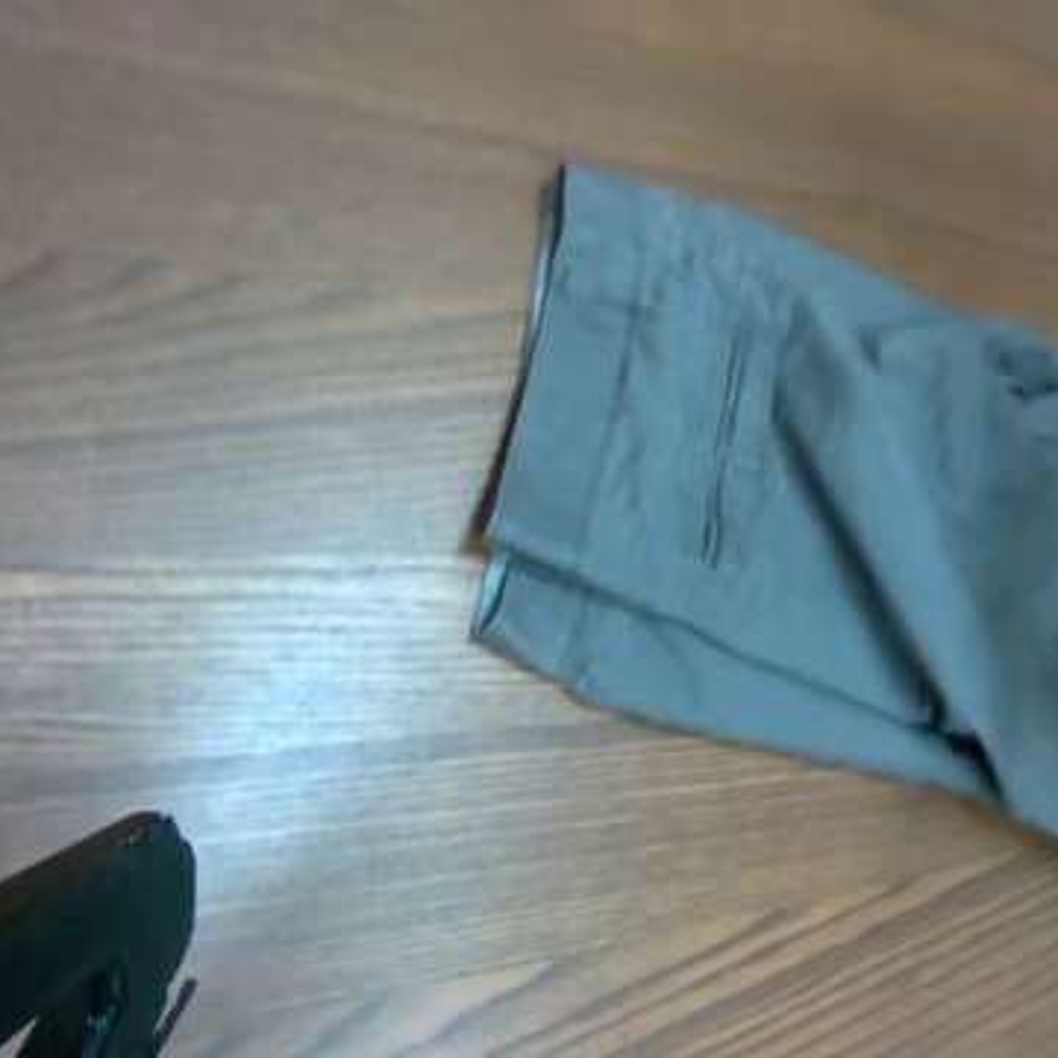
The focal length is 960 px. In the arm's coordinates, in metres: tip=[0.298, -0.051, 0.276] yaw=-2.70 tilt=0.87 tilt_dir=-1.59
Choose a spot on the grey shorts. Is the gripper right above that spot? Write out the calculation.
Grey shorts: at (839, 483)
Where the gripper would land: (270, 834)
Offset right in the picture ≈ 0.250 m
Offset up in the picture ≈ 0.171 m
Picture right, in the arm's axes = (cos(yaw), sin(yaw)) = (cos(-2.70), sin(-2.70)) = (-0.904, -0.427)
Picture up, in the arm's axes = (-sin(yaw), cos(yaw)) = (0.427, -0.904)
Move = offset right × picture right + offset up × picture up = 0.250 × (-0.904, -0.427) + 0.171 × (0.427, -0.904) = (-0.153, -0.261) m
Target = tip + move = (0.298, -0.051) + (-0.153, -0.261) = (0.145, -0.312) m
Distance to move = √((-0.153)² + (-0.261)²) = 0.303 m
Lined up (within 0.02 m)? 0.303 ≥ 0.02, so no
